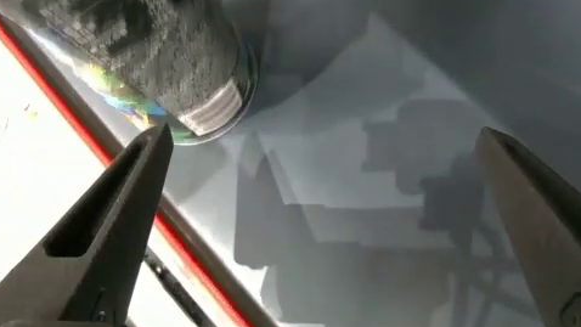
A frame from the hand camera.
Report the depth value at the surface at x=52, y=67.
20.0 centimetres.

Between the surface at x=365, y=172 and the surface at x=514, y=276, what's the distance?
8.4 centimetres.

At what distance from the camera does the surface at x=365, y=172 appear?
19.6 centimetres.

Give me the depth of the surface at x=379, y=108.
19.9 centimetres.

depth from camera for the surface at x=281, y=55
20.6 centimetres.

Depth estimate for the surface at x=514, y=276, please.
18.4 centimetres.

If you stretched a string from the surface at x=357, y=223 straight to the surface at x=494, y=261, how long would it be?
6.6 centimetres.

